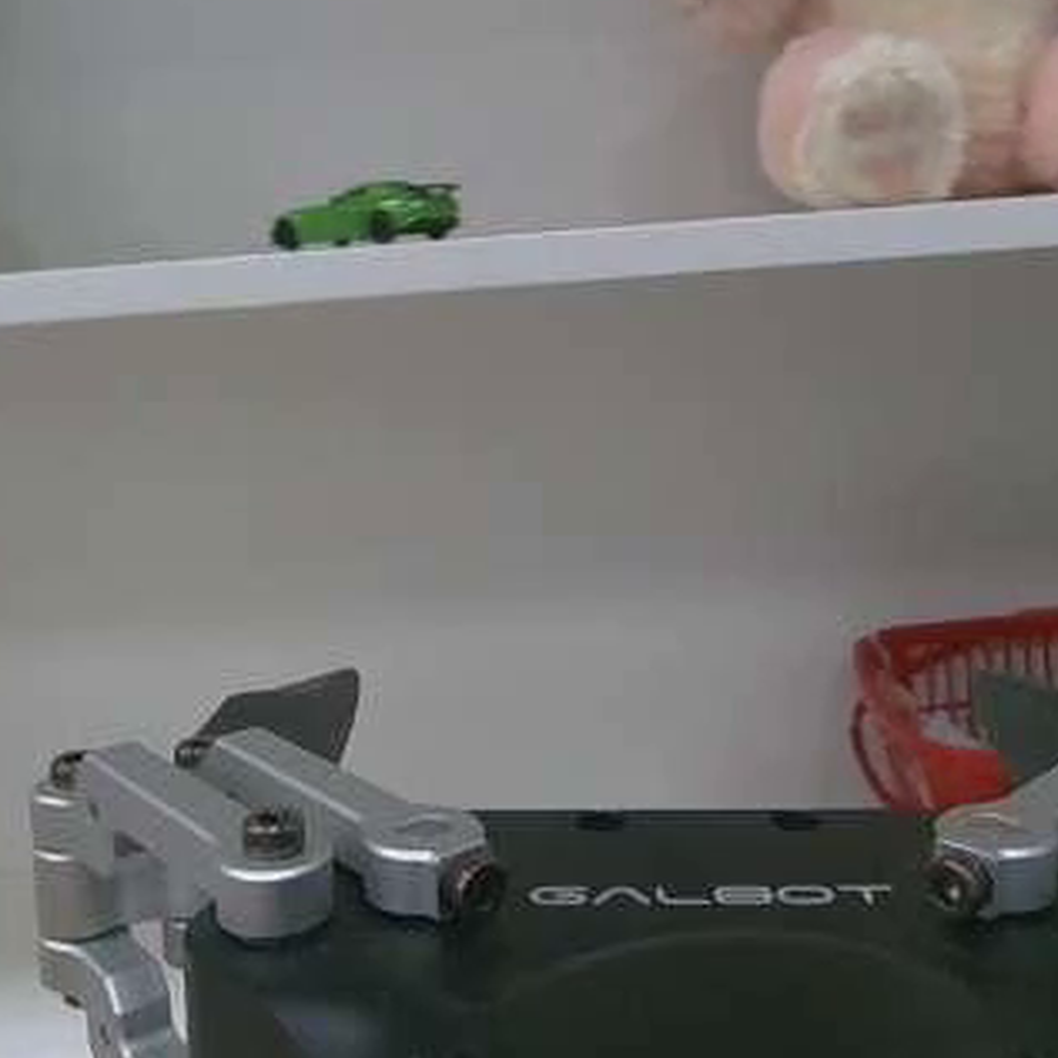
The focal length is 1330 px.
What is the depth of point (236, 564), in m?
0.733
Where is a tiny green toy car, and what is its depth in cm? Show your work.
Location: (383, 209)
Endpoints: (278, 219), (458, 207)
Apparent span = sqrt((458 - 278)^2 + (219 - 207)^2) = 180 px
Actual span ≈ 7.6 cm
Distance from the camera = focal length * actual span / apparent span = 1330 * 7.6 / 180 = 56.2 cm
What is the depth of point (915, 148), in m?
0.485
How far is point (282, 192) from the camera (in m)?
0.705
